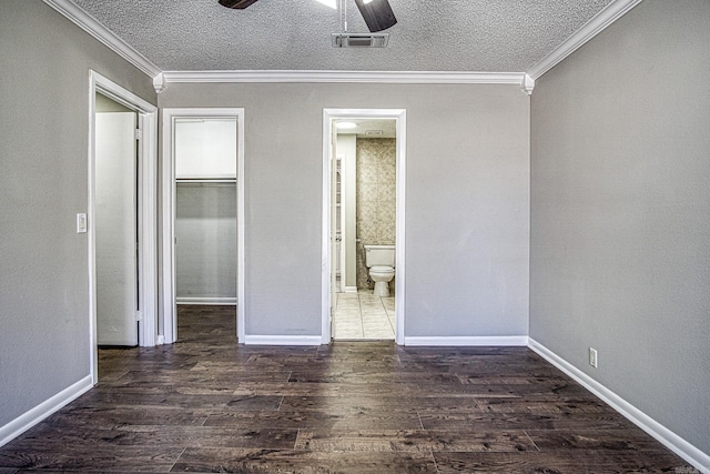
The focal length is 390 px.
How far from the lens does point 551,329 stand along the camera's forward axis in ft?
10.5

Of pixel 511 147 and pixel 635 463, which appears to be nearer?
pixel 635 463

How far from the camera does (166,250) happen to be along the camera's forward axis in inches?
142

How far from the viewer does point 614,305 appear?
246cm

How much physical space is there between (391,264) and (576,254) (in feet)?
11.3

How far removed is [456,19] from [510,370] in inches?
100

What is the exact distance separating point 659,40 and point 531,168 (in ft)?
4.95

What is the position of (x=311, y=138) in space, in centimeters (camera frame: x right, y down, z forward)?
(-40, -90, 358)

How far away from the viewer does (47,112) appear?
2.29 meters

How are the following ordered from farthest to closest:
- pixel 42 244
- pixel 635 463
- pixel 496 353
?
pixel 496 353
pixel 42 244
pixel 635 463

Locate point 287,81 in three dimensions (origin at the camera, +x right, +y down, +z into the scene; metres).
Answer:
(-0.60, -1.40, 3.55)

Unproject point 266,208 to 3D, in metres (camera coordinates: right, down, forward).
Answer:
(-0.80, -0.26, 3.59)

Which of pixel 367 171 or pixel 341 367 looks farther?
pixel 367 171

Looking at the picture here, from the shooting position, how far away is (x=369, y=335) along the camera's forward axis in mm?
3941

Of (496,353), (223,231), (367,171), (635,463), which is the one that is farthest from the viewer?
(367,171)

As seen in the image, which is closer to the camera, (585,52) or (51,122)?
(51,122)

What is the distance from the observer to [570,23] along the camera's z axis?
104 inches

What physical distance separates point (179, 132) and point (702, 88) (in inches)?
205

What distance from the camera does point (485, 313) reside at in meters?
3.63

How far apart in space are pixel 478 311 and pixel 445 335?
0.38 metres

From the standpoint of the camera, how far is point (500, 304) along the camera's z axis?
11.9 feet

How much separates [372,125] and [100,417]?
175 inches

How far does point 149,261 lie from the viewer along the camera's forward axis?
3.50 meters
